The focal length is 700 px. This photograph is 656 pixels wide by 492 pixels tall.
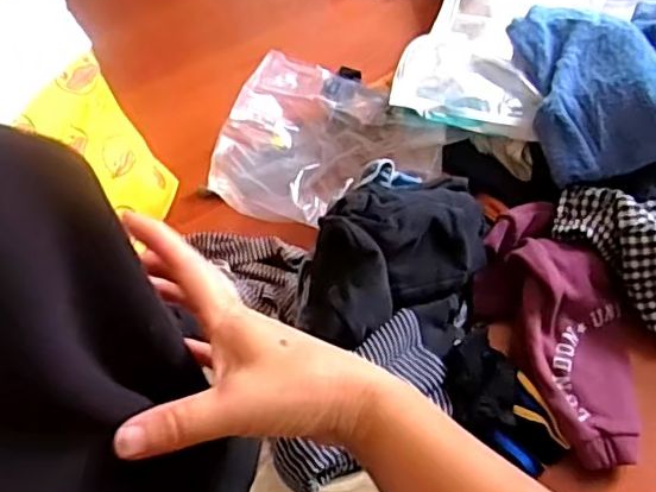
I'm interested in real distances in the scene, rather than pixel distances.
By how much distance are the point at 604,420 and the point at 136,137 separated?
742mm

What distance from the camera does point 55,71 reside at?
0.87 m

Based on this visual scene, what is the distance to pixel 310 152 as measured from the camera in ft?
3.56

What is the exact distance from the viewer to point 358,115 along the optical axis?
3.423 ft

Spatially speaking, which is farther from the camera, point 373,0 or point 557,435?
point 373,0

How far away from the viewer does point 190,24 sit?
1358 mm

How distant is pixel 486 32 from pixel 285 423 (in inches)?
40.71

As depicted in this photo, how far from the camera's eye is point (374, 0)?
1.36 m

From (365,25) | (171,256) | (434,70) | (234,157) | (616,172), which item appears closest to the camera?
(171,256)

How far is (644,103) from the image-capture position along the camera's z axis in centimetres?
88.0

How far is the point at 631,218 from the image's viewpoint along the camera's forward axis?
0.86 m

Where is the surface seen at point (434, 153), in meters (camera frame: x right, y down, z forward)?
(0.156, -0.132, 0.995)

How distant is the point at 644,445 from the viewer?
79.2cm

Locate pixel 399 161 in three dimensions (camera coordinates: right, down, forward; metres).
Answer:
(0.108, -0.123, 1.010)

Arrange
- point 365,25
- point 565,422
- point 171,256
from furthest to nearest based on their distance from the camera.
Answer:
point 365,25 → point 565,422 → point 171,256

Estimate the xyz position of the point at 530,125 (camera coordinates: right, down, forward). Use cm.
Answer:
(28.5, -16.8, 95.3)

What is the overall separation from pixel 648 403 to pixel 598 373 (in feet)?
0.23

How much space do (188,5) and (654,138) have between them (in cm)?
91.8

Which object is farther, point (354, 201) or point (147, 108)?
point (147, 108)

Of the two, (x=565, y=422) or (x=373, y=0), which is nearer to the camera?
(x=565, y=422)

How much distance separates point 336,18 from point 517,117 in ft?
1.75

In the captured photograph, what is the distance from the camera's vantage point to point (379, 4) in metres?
1.36

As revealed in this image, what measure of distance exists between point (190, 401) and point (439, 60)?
3.226 feet
